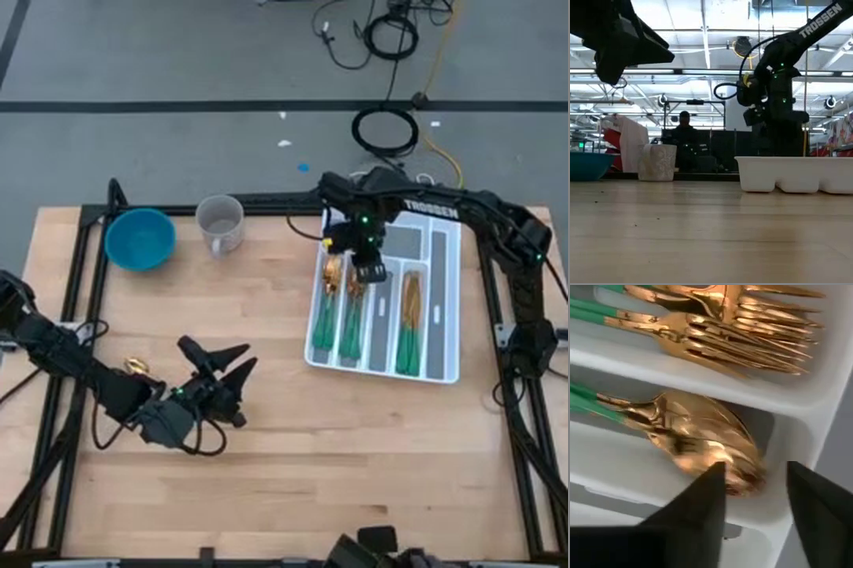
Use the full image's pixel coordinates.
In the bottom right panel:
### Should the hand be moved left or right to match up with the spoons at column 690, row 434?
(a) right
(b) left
(b)

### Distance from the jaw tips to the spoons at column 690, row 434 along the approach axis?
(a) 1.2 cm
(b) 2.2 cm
(b)

